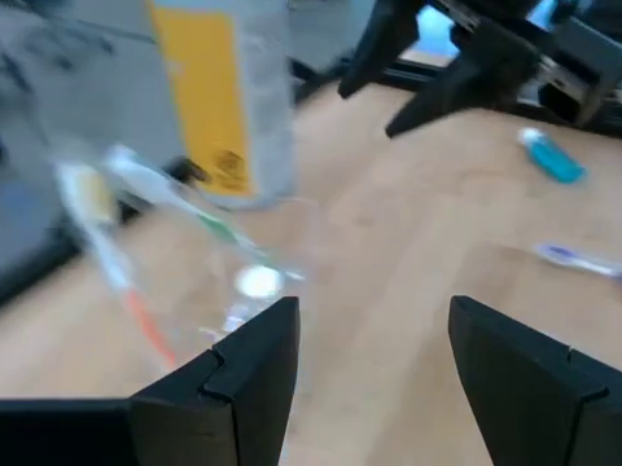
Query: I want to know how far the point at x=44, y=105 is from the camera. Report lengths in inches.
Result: Around 104.3 in.
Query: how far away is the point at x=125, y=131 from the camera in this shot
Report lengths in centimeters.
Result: Around 238.3 cm.
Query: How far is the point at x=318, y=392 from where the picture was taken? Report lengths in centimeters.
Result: Around 28.1 cm.
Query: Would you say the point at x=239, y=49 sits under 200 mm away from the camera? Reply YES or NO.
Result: NO.
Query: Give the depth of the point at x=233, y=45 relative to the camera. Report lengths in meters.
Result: Around 0.326 m.
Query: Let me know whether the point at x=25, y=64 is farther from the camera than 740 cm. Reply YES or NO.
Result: NO.
